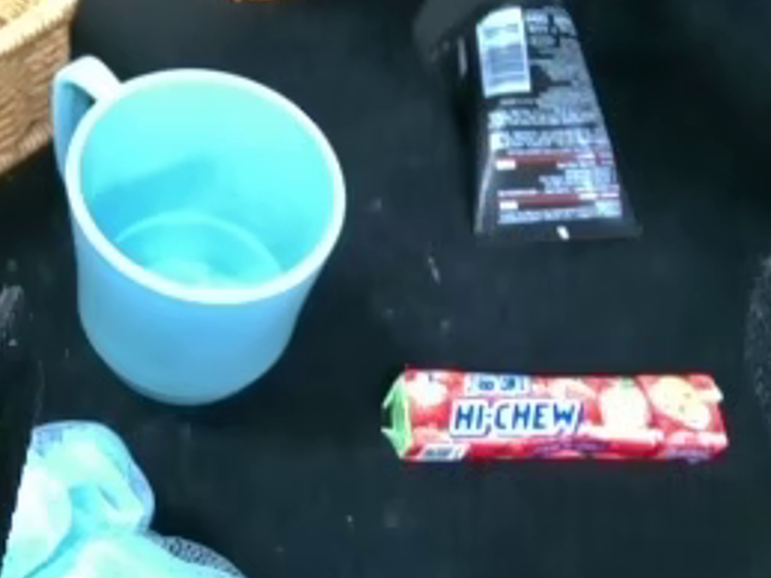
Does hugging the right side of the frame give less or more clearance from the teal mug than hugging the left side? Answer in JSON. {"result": "more"}
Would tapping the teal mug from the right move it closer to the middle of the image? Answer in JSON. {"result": "no"}
